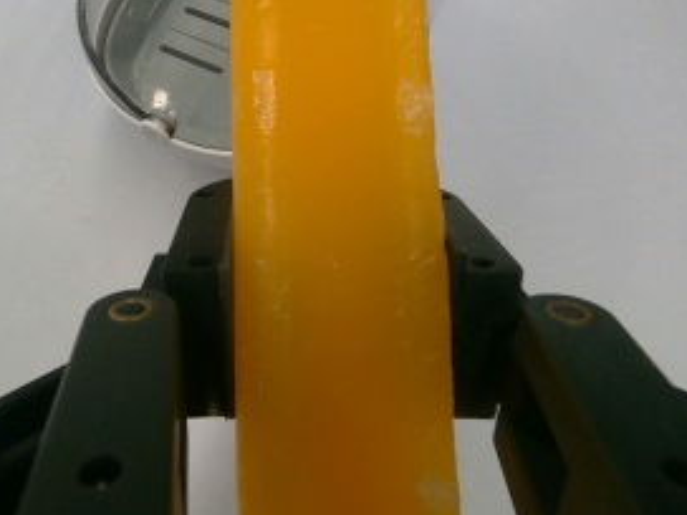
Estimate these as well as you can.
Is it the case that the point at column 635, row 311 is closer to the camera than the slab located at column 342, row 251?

no

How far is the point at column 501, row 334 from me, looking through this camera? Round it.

9 cm

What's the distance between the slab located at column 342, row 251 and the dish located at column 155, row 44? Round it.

13 cm

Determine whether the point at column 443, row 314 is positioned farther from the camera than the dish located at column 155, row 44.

no

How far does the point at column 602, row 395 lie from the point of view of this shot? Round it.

7 cm

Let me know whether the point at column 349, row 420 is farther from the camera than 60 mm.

yes

